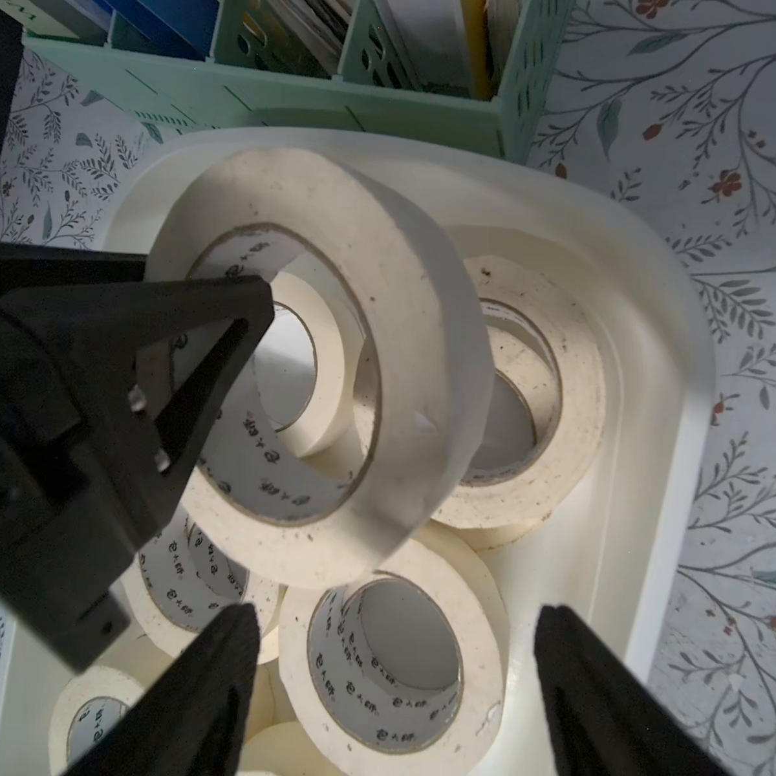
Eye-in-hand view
Work out whether, in its camera frame, the gripper shifts up or down to point straight at the cream art tape roll seen at (387, 723). -> down
How far is the cream art tape roll seen at (387, 723) laterally from where the fingertips are in millimetres? Use signs: + is right. -> -9
how far is the cream art tape roll seen at (387, 723) in front of gripper along the direction its pointing
Report lengths in millimetres. -> 63
